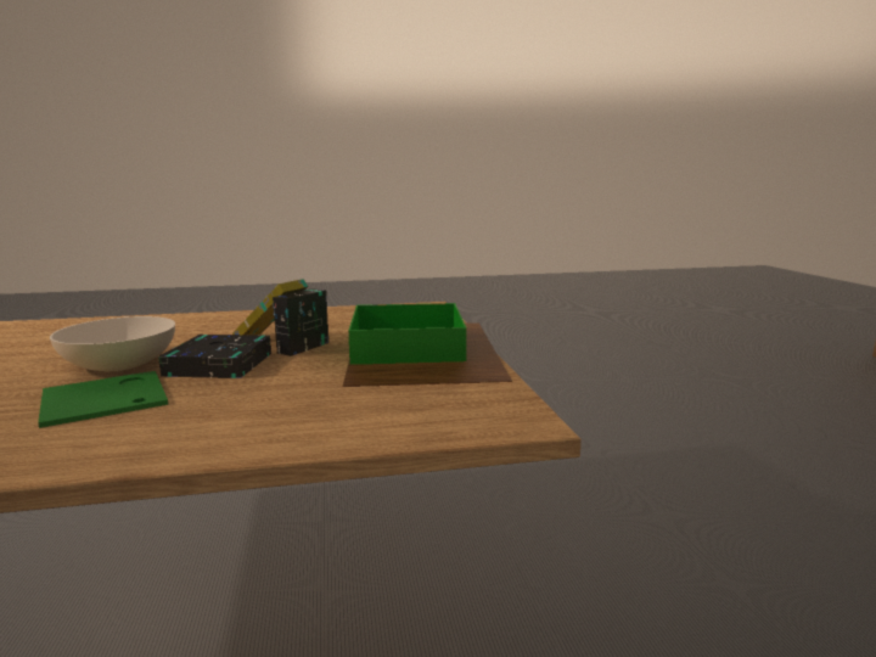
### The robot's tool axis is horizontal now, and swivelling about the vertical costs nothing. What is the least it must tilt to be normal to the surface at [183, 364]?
about 0 deg

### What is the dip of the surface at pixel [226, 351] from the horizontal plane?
about 1 deg

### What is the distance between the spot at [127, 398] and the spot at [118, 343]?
about 13.9 centimeters

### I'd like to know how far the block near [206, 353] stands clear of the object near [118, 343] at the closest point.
about 2.1 centimeters

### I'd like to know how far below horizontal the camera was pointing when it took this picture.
about 14 deg

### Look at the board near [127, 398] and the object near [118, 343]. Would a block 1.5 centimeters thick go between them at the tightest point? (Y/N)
Y

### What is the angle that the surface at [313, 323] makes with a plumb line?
about 0 deg

